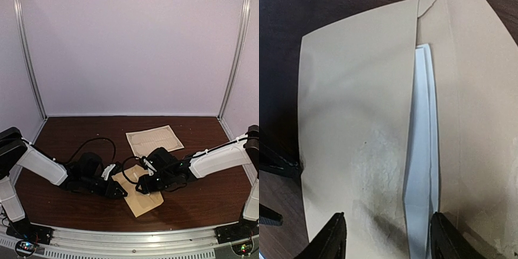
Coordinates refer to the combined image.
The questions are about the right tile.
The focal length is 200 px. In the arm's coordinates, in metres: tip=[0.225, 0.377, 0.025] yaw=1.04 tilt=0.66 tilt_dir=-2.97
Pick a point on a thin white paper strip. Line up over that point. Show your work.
Thin white paper strip: pixel (420, 154)
Spot straight below the gripper: (397, 216)
Offset right in the picture ≈ 0.013 m
Offset up in the picture ≈ 0.037 m
Picture right, in the arm's axes = (cos(yaw), sin(yaw)) = (cos(1.04), sin(1.04)) = (0.506, 0.862)
Picture up, in the arm's axes = (-sin(yaw), cos(yaw)) = (-0.862, 0.506)
Move = offset right × picture right + offset up × picture up = 0.013 × (0.506, 0.862) + 0.037 × (-0.862, 0.506) = (-0.025, 0.030) m
New position = tip + move = (0.225, 0.377) + (-0.025, 0.030) = (0.200, 0.407) m
Distance to move = √((-0.025)² + 0.030²) = 0.039 m
Already lined up (within 0.02 m)? 0.039 ≥ 0.02, so no
